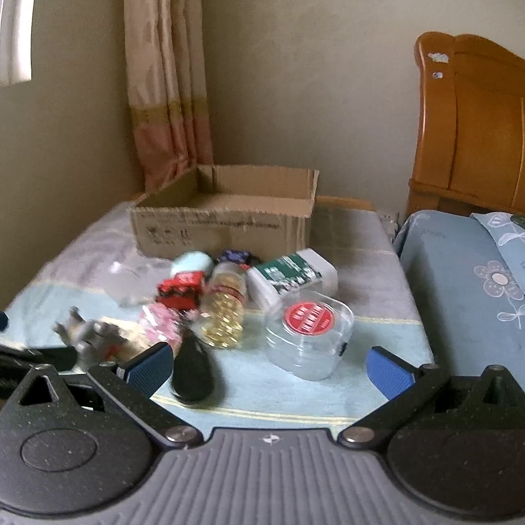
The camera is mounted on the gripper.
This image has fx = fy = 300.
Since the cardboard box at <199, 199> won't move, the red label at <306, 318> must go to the left in the image to meet it.
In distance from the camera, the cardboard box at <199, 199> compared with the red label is farther.
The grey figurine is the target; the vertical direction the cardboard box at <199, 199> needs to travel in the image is down.
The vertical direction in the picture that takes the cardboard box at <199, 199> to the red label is down.
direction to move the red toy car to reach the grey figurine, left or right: left
